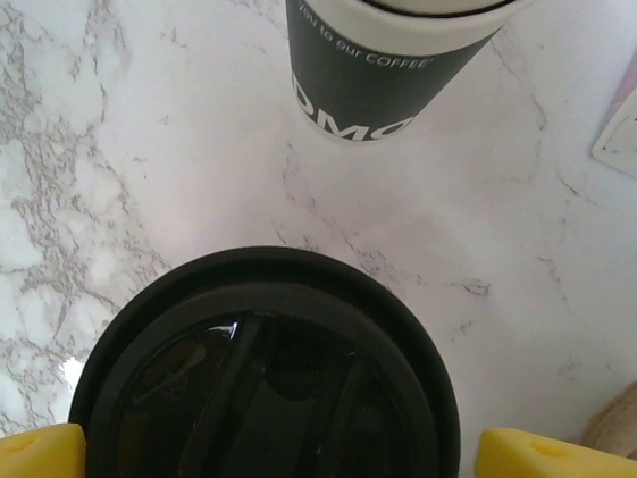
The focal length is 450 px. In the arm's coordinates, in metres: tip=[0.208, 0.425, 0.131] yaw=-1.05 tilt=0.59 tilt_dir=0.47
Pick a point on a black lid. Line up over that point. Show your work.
Black lid: at (262, 400)
Going straight down, the gripper lands at: (281, 448)
Error right in the image ≈ -0.004 m
Error up in the image ≈ 0.011 m
Image right, in the arm's axes = (cos(yaw), sin(yaw)) = (cos(-1.05), sin(-1.05)) = (0.498, -0.867)
Image up, in the arm's axes = (-sin(yaw), cos(yaw)) = (0.867, 0.498)
Move = error right × image right + error up × image up = -0.004 × (0.498, -0.867) + 0.011 × (0.867, 0.498) = (0.008, 0.009) m
Goal = tip + move = (0.208, 0.425) + (0.008, 0.009) = (0.216, 0.434) m
Length of the move = √(0.008² + 0.009²) = 0.012 m
Already lined up (within 0.02 m)? 0.012 < 0.02, so yes
